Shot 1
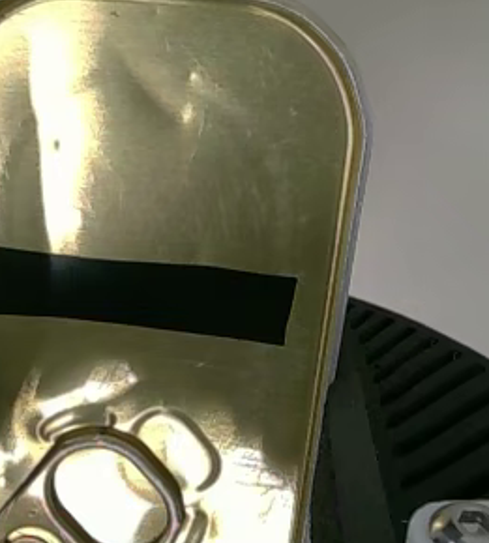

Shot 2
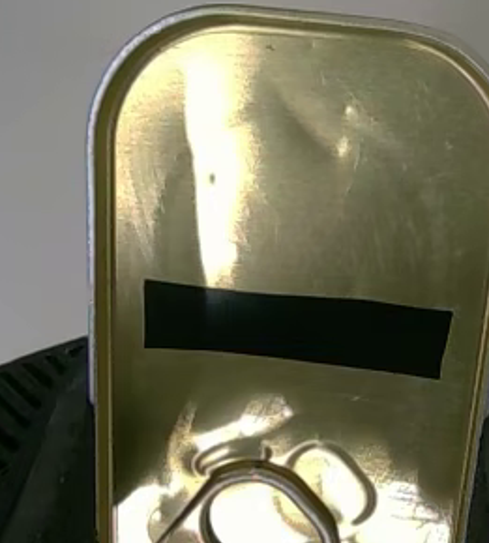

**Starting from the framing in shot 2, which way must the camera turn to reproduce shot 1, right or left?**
right

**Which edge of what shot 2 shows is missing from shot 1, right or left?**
left

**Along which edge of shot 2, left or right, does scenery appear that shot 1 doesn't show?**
left

